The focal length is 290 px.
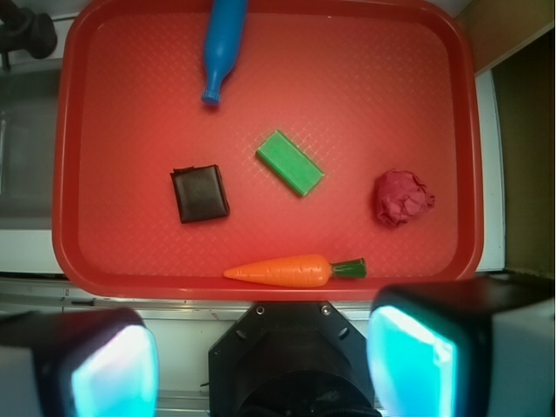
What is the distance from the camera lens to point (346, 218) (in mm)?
268

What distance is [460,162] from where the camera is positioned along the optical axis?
27.0 cm

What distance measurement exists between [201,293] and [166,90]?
19.1 centimetres

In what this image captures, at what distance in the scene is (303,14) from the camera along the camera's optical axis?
0.28 m

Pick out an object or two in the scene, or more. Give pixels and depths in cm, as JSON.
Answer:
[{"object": "red paper", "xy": [403, 197], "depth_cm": 23.3}, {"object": "green block", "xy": [289, 163], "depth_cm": 25.7}, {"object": "orange carrot", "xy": [291, 271], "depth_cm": 24.8}, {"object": "red tray", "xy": [122, 103], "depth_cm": 26.6}, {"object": "blue bottle", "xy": [221, 48], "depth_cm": 24.8}]

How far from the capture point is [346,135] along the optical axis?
272 millimetres

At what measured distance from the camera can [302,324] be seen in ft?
0.82

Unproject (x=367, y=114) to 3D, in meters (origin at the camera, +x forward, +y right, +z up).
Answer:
(0.273, 0.100, 0.095)

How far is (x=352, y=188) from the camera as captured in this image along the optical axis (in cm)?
26.9

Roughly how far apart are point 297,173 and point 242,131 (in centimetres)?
6.5

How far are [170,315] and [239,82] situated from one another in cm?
22.7

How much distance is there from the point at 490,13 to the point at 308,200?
247 mm

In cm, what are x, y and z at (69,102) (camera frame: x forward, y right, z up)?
(25.2, -18.1, 10.3)

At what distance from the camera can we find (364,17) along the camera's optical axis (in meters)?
0.28

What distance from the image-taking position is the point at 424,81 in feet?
0.91
